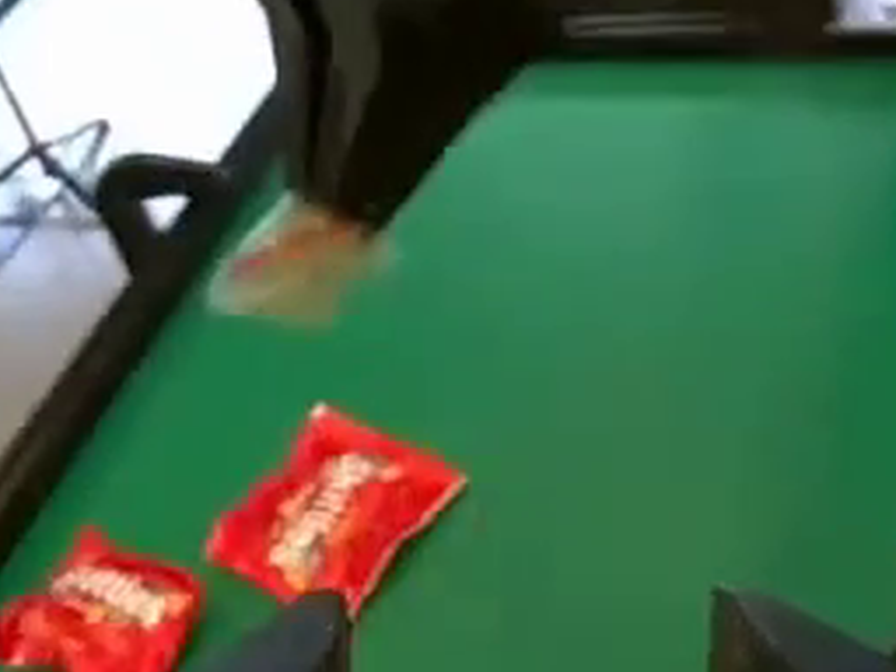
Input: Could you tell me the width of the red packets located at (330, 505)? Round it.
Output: Around 8 centimetres.
